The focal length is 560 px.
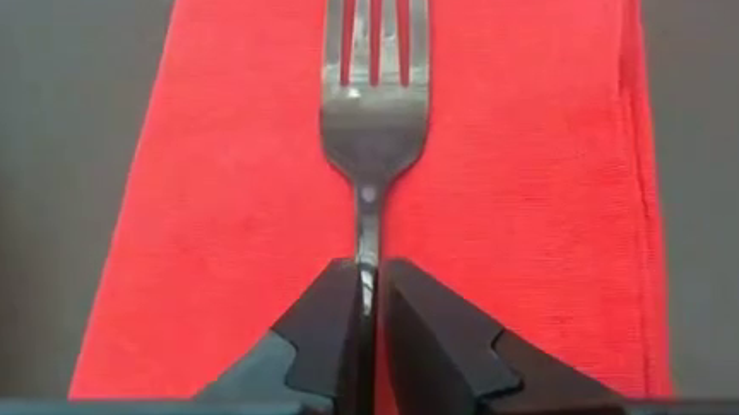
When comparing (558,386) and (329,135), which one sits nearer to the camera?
(558,386)

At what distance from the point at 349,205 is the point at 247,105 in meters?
0.04

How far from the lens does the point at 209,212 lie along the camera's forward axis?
0.12 meters

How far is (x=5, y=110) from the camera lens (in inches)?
5.37

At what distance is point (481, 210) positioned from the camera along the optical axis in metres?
0.11

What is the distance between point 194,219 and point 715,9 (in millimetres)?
129

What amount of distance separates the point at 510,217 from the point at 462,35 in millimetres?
43

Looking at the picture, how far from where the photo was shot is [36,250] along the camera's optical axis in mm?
124

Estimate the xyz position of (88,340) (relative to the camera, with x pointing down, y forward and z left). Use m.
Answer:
(0.028, 0.111, 0.059)

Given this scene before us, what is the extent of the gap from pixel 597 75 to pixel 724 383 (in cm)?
6.4

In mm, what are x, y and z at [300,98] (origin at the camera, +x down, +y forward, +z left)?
(-25, 126, 16)

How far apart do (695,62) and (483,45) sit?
4.8 centimetres

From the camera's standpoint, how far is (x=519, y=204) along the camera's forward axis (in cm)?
11.3

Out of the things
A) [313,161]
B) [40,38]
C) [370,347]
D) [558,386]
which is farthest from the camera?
[40,38]

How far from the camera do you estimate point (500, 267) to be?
0.11 metres

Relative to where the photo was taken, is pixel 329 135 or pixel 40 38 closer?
pixel 329 135

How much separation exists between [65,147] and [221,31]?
49 millimetres

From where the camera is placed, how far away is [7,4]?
0.15 metres

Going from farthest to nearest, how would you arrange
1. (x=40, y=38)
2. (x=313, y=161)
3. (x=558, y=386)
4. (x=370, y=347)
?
(x=40, y=38) → (x=313, y=161) → (x=370, y=347) → (x=558, y=386)

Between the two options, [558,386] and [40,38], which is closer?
[558,386]

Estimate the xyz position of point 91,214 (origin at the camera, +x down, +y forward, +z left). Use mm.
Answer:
(2, 126, 66)

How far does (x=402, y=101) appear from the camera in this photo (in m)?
0.12

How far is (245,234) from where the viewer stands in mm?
118
